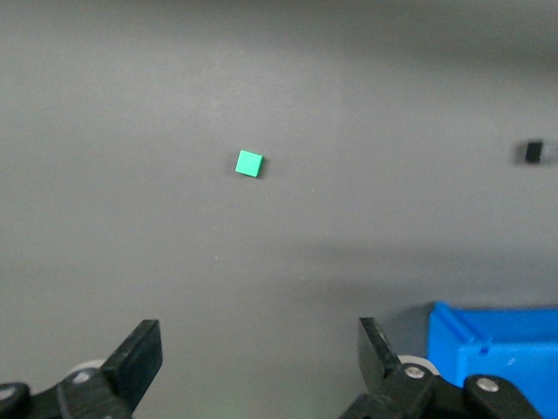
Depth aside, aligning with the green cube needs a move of 4.4 cm to the left and 10.6 cm up.
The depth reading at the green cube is 55.1 cm.
